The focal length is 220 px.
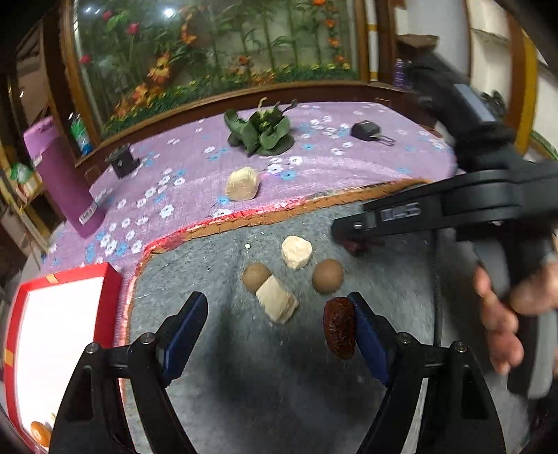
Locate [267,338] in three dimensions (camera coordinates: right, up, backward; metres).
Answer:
(-0.007, -0.072, -0.139)

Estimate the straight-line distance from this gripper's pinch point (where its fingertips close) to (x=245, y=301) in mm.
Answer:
42

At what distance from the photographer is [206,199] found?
267 mm

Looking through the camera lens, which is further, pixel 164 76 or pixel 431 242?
pixel 164 76

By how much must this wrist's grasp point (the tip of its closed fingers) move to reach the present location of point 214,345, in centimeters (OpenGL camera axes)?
(-4.5, -4.5, -0.7)

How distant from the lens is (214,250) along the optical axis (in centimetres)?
19.7

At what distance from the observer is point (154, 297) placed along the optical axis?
0.166m

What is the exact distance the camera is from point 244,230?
20.9cm

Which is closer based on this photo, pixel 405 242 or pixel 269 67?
pixel 405 242

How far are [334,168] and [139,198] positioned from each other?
31.2 cm

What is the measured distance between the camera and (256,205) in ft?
0.774

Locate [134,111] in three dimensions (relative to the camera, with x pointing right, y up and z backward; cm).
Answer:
(-85.8, 74.8, -92.2)

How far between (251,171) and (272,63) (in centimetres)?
118.8

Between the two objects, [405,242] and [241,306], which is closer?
[241,306]

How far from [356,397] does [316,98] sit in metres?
1.361

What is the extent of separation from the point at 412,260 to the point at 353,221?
0.078m

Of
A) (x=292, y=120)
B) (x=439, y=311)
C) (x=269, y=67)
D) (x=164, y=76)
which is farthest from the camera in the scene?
(x=269, y=67)

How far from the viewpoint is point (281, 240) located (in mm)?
198

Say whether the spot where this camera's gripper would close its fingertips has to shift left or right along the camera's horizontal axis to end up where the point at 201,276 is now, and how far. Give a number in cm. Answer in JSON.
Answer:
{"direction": "left", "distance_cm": 6.6}

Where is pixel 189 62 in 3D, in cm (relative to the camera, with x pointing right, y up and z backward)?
(-49.6, 98.5, -84.9)

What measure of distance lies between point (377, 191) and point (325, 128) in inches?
9.77

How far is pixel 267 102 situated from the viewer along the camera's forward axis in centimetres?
106.1

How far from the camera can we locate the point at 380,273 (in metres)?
0.164

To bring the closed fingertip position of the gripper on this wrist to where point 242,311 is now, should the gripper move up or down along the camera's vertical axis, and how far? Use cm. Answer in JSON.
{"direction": "down", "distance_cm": 2.2}

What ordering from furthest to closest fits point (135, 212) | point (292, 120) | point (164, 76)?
point (164, 76), point (292, 120), point (135, 212)

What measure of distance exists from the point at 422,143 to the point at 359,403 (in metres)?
0.443

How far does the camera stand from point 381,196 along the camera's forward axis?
8.53 inches
